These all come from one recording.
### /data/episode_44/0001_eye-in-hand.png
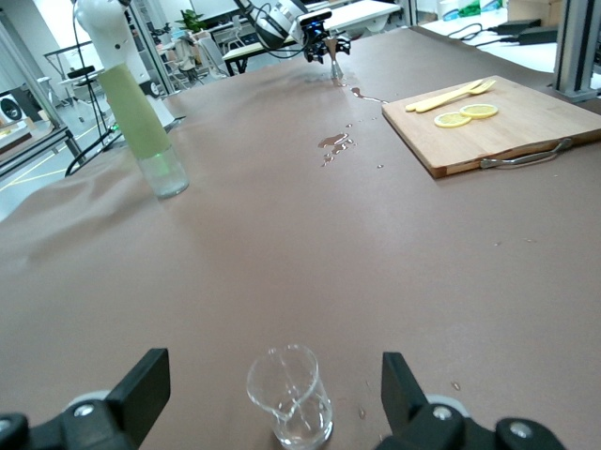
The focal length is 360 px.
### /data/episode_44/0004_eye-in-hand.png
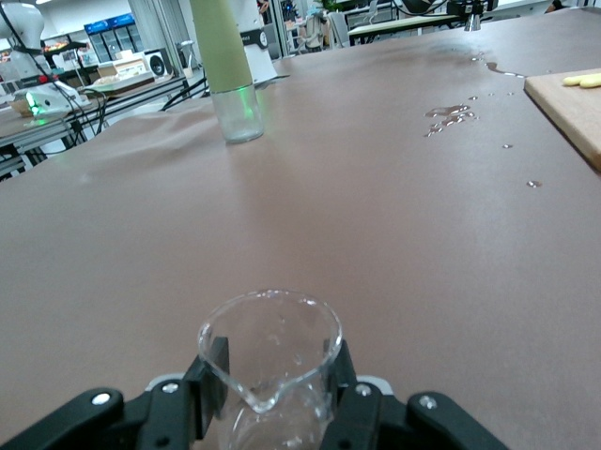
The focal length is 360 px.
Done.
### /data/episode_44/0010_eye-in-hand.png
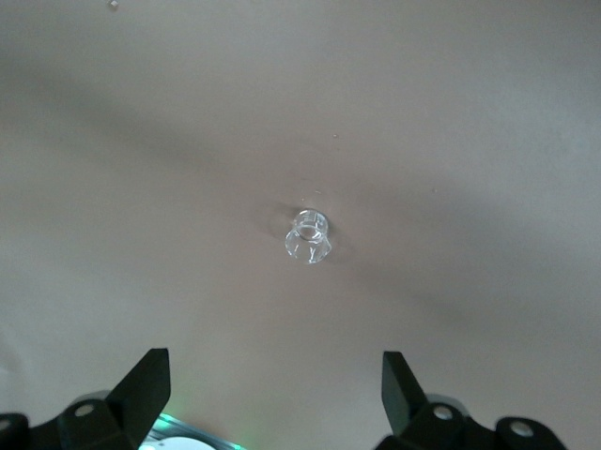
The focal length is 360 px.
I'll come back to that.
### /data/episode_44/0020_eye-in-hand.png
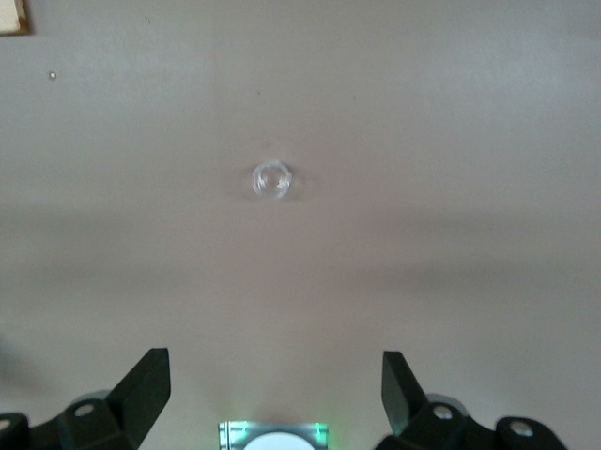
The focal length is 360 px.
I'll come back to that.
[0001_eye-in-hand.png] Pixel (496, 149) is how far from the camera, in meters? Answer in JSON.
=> {"answer_m": 0.485}
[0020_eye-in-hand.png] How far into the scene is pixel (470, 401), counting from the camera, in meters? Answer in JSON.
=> {"answer_m": 0.626}
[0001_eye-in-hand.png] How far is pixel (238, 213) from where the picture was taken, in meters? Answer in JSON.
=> {"answer_m": 0.563}
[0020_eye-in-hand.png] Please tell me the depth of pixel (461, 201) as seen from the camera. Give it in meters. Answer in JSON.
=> {"answer_m": 0.528}
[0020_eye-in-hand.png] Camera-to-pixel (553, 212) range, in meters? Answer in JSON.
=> {"answer_m": 0.531}
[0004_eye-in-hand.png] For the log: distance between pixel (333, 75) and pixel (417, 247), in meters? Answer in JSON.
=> {"answer_m": 0.860}
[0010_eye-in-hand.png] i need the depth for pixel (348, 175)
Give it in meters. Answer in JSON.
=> {"answer_m": 0.429}
